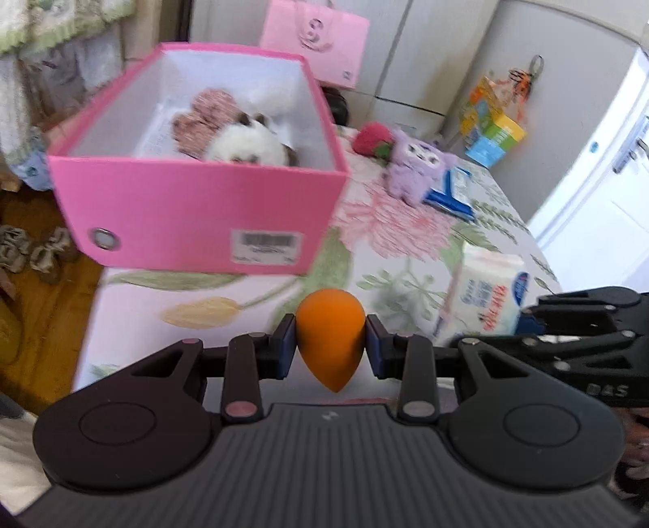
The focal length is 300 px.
the depth at the surface at x=273, y=504, in centimetres? No need to be exact.
3
depth of the pink box at x=195, y=211
(Unit: centimetres) No need to be exact.
18
What's the z-distance of the orange sponge at x=329, y=337 from the camera, in centimetres? No need to be exact.
14
I'm checking: the surface at x=574, y=270 further than 50 centimetres from the camera?
yes
The surface at x=479, y=455 is how far from the camera, in centimetres? No need to be exact.
4
